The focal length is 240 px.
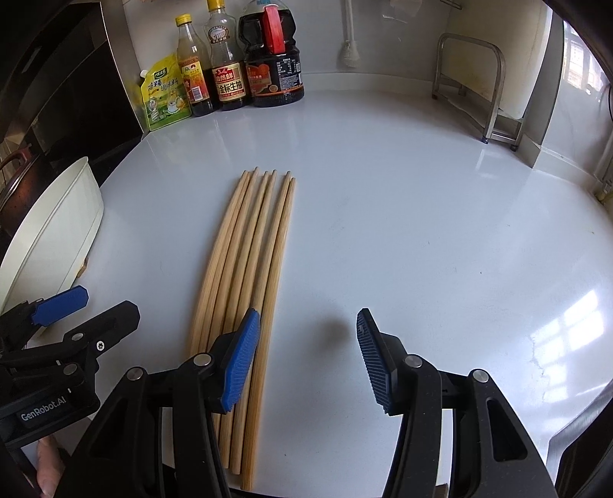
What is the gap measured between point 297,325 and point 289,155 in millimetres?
188

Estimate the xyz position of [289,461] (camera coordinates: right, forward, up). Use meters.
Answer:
(-0.010, 0.091, -0.106)

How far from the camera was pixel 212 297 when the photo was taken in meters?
0.14

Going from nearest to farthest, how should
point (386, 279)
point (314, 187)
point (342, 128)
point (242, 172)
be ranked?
point (386, 279) → point (314, 187) → point (242, 172) → point (342, 128)

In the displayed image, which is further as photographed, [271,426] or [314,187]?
[314,187]

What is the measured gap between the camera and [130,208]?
229 millimetres

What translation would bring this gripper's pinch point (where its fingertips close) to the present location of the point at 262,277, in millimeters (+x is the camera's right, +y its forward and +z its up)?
(-31, 22, 26)

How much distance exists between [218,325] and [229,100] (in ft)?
1.41

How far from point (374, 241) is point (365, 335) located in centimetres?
8.2

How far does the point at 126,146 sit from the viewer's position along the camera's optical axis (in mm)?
402

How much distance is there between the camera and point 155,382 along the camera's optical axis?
66mm

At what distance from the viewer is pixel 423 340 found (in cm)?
12.3

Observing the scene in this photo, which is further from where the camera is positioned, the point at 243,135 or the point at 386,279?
the point at 243,135

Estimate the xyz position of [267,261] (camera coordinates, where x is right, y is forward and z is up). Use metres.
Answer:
(-0.027, 0.159, 0.000)

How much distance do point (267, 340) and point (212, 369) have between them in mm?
58

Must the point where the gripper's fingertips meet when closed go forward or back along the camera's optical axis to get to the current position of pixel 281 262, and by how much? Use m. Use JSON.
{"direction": "forward", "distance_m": 0.032}

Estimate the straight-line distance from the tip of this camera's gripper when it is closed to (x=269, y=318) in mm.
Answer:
25

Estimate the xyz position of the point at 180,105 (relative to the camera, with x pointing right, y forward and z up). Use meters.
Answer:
(-0.286, 0.385, 0.350)

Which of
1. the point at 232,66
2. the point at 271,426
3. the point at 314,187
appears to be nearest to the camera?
the point at 271,426

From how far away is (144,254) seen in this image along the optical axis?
18.1 centimetres

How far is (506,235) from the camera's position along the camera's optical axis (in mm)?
158

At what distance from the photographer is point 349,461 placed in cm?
8.8

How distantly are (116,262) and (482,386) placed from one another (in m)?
0.29

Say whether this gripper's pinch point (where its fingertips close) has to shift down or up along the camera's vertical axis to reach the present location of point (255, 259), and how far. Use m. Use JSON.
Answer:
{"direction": "up", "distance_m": 0.038}

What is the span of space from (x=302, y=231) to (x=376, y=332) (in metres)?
0.10

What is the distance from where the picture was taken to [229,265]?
0.16 meters

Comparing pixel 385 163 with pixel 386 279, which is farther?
pixel 385 163
